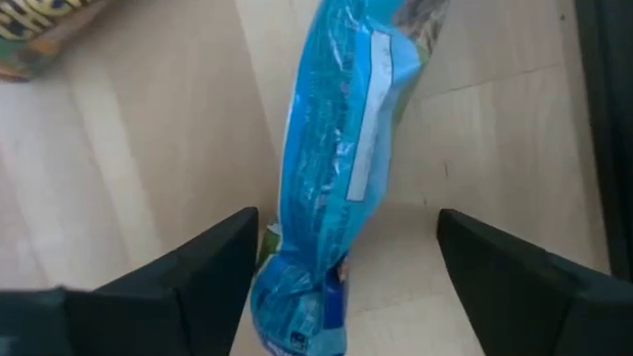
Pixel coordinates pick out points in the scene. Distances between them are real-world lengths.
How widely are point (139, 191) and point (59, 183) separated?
28 millimetres

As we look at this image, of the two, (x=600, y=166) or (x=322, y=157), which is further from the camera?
(x=600, y=166)

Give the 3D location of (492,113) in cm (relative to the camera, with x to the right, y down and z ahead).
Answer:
(5.7, -2.1, 10.6)

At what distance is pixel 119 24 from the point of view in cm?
10.5

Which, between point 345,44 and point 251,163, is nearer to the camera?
point 345,44

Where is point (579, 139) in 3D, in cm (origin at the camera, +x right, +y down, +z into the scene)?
(8.6, -1.3, 10.7)

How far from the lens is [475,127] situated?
10.7 centimetres

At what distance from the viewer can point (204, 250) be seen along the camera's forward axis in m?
0.074

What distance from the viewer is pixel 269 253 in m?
0.094

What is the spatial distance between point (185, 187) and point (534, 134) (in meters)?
0.118

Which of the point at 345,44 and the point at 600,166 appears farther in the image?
the point at 600,166

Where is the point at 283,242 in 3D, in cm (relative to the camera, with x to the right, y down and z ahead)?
(-0.9, 1.8, 9.1)

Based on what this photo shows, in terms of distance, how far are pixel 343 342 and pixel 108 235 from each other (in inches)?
3.51

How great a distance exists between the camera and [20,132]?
11.1 centimetres

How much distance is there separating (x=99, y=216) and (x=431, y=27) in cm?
12.2

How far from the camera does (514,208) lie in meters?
0.111

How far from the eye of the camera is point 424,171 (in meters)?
0.110

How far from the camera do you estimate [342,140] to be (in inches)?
3.16

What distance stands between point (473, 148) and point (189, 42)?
99mm

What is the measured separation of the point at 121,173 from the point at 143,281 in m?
0.066

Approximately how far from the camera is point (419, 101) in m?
0.106
